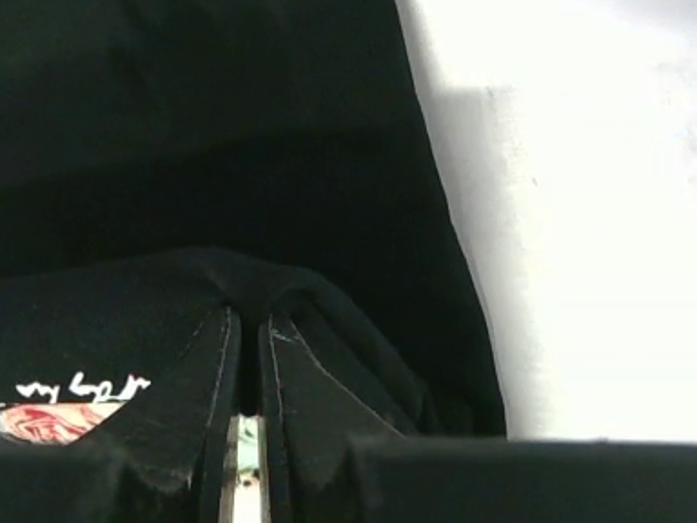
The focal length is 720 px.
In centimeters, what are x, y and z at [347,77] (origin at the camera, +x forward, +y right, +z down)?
(20.6, 0.0, -5.4)

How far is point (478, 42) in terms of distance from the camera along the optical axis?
0.624 feet

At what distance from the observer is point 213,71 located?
219 mm

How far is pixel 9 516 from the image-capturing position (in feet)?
0.097

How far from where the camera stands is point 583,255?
0.214m

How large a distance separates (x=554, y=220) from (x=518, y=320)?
40mm

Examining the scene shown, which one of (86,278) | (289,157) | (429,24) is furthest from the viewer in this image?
(289,157)

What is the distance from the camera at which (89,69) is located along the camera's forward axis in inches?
9.31

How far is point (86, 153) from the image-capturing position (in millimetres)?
254

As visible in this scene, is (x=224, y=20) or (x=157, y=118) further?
(x=157, y=118)

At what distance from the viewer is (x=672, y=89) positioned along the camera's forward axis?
0.180 m

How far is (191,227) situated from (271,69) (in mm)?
68

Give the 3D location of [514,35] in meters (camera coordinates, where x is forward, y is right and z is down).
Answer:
(0.186, 0.042, -0.058)

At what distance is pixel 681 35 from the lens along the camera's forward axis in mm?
173

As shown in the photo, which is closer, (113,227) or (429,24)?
(429,24)

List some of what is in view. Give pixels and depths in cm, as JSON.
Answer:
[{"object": "hem", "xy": [49, 327], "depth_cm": 16.7}]

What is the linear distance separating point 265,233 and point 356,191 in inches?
1.45

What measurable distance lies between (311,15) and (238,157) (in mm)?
54
